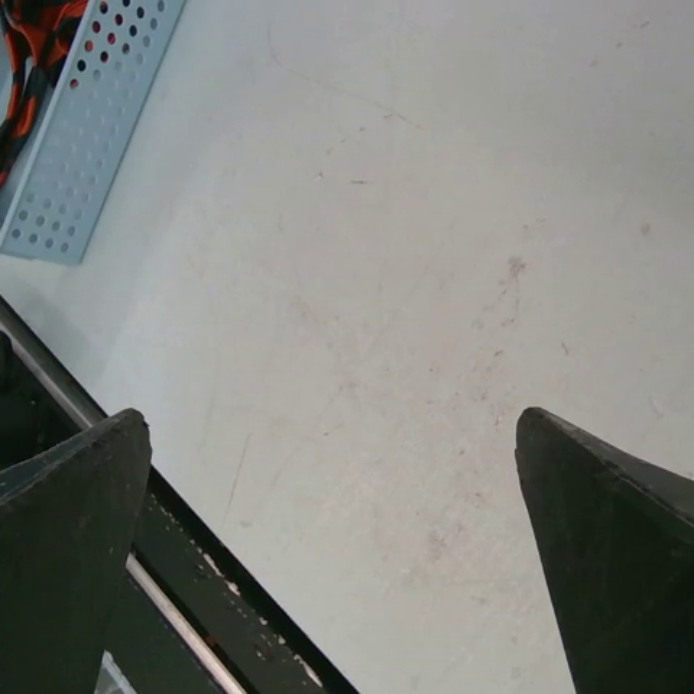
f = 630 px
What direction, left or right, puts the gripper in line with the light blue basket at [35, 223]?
Left.

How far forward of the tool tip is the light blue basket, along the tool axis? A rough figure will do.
~30 cm.

